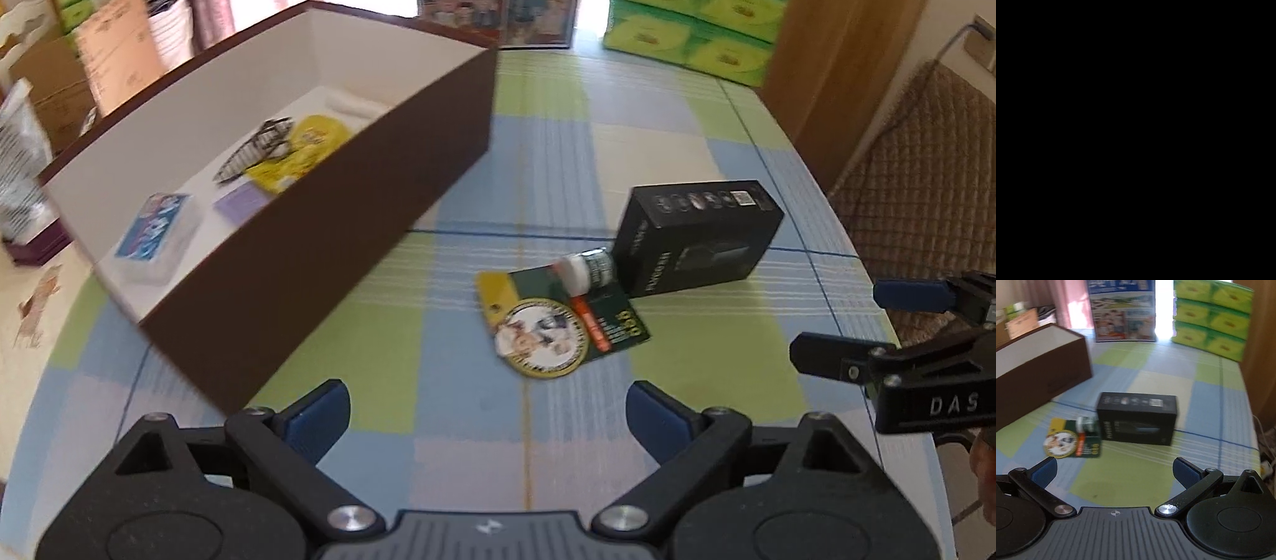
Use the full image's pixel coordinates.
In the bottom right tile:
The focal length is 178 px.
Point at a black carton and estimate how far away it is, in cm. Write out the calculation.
Position in the image: (1137, 422)
Edge pixels: (1097, 416), (1175, 421)
Apparent size = sqrt((1175 - 1097)^2 + (421 - 416)^2) = 78 px
Actual size ≈ 12.1 cm
Depth = focal length * actual size / apparent size = 178 * 12.1 / 78 = 27.6 cm
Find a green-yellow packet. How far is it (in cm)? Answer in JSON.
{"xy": [1073, 440], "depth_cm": 32.6}
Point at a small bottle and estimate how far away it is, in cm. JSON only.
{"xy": [1085, 424], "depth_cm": 31.7}
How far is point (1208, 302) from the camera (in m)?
0.400
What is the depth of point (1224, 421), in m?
0.318
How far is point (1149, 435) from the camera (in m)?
0.288
